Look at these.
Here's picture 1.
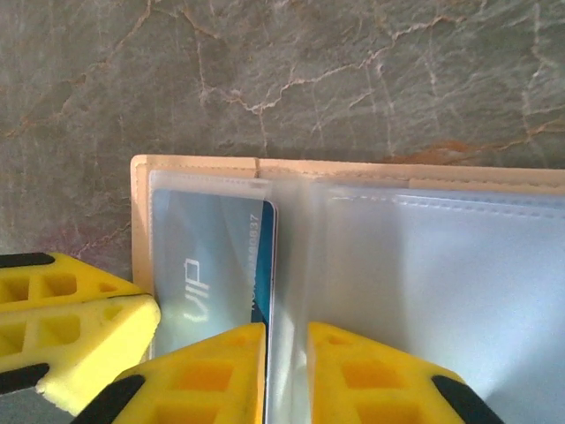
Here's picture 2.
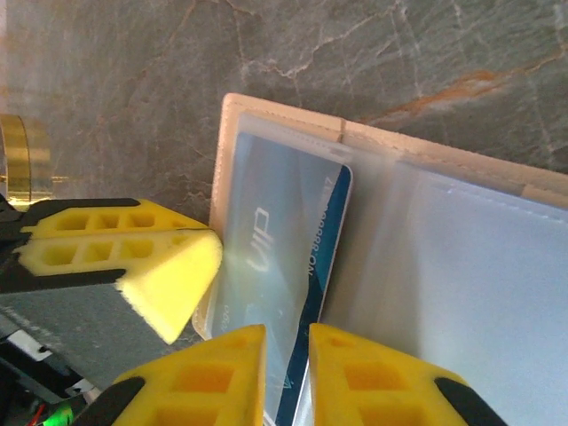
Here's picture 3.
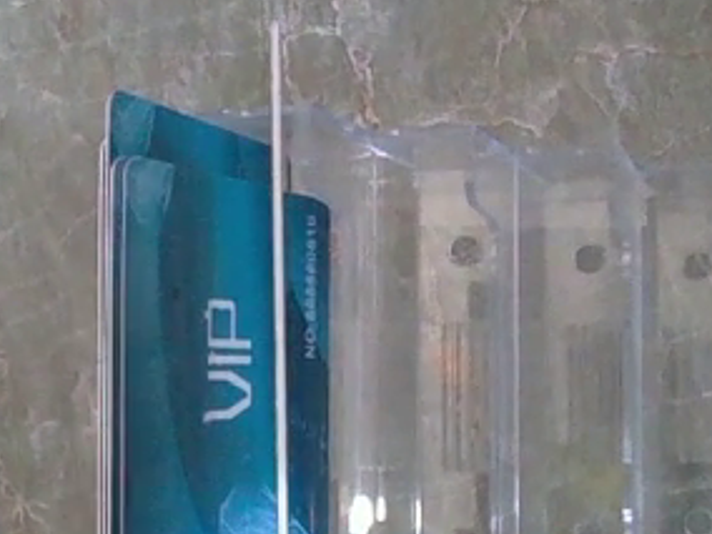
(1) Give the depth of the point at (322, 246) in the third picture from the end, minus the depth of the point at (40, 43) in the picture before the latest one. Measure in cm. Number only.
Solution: -23.6
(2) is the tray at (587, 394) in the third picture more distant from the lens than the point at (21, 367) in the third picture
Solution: No.
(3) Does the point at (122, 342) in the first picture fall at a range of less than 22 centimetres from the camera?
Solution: Yes.
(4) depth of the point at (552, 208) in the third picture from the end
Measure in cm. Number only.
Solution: 6.9
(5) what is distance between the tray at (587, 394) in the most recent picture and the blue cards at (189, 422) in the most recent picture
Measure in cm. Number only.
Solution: 12.0
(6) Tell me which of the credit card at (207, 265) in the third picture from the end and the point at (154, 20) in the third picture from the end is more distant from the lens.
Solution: point at (154, 20) in the third picture from the end
